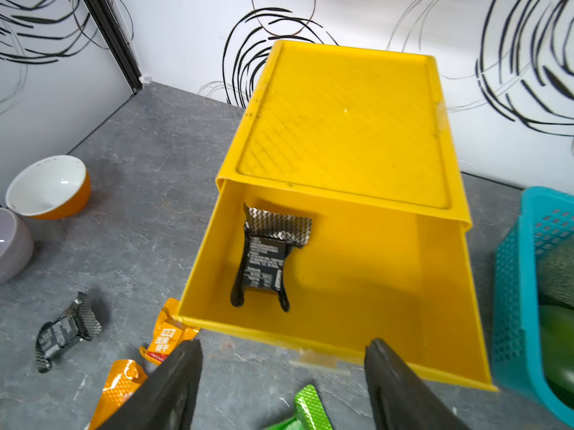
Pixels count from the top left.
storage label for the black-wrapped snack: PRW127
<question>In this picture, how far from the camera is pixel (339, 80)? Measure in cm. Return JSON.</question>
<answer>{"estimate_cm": 25.0}</answer>
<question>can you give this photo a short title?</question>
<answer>wrapped snacks and containers on a countertop</answer>
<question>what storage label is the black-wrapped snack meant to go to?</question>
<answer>it's meant to go to PRW127.</answer>
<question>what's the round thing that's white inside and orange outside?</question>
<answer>a bowl</answer>
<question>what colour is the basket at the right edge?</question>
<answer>the basket is teal.</answer>
